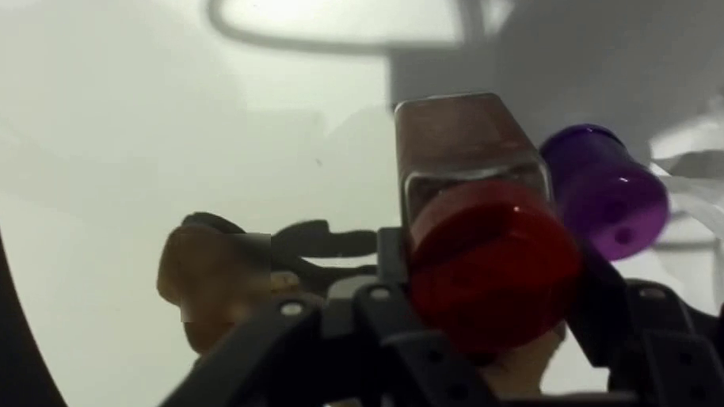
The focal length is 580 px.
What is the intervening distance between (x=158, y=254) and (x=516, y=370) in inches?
7.89

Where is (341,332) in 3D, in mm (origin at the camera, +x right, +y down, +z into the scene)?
(-4, 27, 120)

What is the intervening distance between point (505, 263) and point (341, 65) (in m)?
0.16

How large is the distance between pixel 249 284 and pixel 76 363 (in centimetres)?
16.6

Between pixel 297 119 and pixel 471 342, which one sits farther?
pixel 297 119

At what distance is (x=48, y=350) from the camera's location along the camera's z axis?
36.4 cm

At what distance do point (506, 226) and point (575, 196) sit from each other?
0.373 feet

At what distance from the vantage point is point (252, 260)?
0.989 feet

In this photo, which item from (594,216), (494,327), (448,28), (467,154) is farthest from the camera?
(448,28)

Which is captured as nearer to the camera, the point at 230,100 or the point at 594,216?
the point at 594,216

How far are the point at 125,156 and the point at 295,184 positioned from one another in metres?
0.09

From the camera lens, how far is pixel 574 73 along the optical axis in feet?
0.88

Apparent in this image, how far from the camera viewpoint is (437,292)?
145 millimetres

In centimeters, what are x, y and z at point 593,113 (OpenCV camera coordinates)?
(11.2, -4.3, 27.6)

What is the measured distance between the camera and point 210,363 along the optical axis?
0.340ft

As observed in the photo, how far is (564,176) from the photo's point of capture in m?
0.25

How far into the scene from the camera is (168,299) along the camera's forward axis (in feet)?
0.99

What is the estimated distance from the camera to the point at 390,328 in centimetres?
11.3

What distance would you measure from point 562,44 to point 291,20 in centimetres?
12.4

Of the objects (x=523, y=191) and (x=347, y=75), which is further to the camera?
(x=347, y=75)

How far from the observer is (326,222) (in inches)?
12.30

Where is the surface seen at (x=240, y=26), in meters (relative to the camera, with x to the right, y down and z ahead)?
(-0.055, -0.081, 0.265)

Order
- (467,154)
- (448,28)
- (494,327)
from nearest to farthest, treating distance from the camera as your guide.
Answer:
1. (494,327)
2. (467,154)
3. (448,28)
